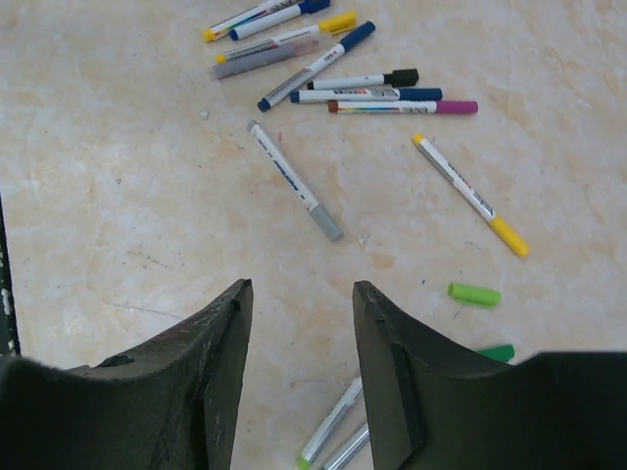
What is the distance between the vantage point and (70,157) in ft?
1.003

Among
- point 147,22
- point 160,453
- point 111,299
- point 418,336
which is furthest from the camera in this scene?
point 147,22

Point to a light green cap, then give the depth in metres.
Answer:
(474, 294), 0.313 metres

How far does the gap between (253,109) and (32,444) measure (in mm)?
330

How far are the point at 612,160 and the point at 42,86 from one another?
0.528 meters

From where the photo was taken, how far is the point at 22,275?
0.280m

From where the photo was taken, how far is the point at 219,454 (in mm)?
99

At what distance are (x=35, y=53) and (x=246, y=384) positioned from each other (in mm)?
327

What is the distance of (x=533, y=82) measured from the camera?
0.386m

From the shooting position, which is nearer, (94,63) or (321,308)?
(321,308)

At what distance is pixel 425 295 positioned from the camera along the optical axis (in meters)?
0.317

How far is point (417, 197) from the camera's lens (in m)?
0.338

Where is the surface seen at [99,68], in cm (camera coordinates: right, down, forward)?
(-18.5, -14.7, 32.7)

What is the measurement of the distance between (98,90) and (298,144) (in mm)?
175

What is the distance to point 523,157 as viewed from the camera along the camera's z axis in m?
0.363

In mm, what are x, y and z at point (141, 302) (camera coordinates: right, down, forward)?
(-129, 48, 287)

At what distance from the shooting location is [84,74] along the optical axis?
32.4 cm
